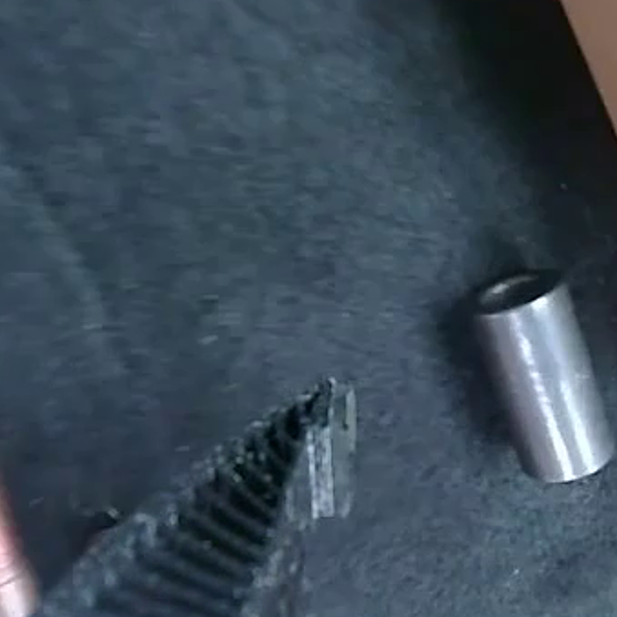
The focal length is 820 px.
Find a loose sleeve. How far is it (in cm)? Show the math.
Position in the image: (545, 375)
Edge pixels: (512, 277), (573, 479)
Span in pixels = √((573 − 512)² + (479 − 277)²) = 211 px
Physical span ≈ 4.3 cm
Depth = focal length × physical span / span in pixels = 820 × 4.3 / 211 = 16.7 cm
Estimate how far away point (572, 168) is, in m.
0.17
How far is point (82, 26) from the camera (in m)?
0.14
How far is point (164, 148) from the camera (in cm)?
15.0
